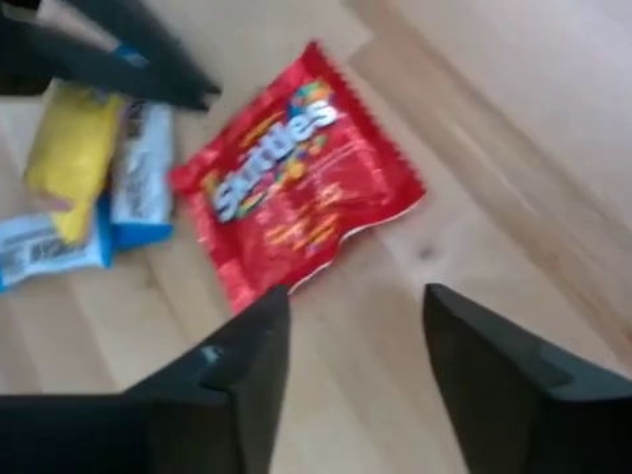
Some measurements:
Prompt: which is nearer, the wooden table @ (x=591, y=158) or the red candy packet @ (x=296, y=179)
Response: The wooden table

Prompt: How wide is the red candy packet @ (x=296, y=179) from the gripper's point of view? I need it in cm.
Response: 8.0 centimeters

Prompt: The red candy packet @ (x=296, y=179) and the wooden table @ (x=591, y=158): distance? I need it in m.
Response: 0.093 meters

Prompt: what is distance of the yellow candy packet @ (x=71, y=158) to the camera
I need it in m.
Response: 0.167 meters

